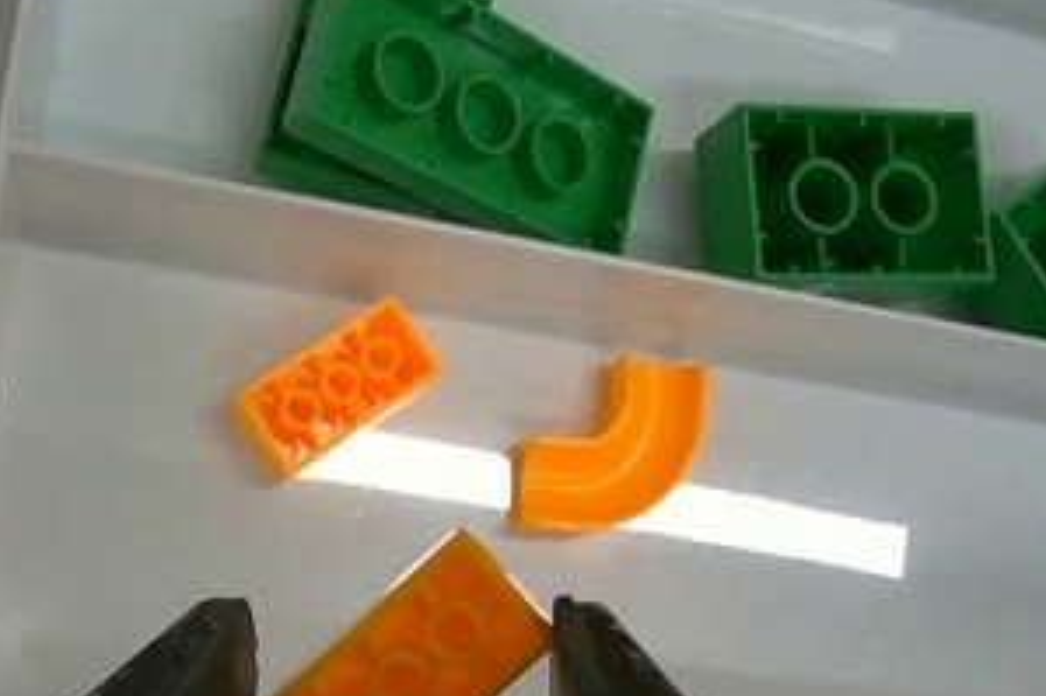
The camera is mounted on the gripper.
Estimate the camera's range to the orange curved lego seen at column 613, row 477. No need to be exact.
Somewhere near 24 cm.
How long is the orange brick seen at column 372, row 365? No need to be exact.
It comes to about 3 cm.
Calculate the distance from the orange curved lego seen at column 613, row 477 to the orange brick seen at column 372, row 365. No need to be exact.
Roughly 5 cm.
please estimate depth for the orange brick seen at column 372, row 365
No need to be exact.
Maybe 23 cm.
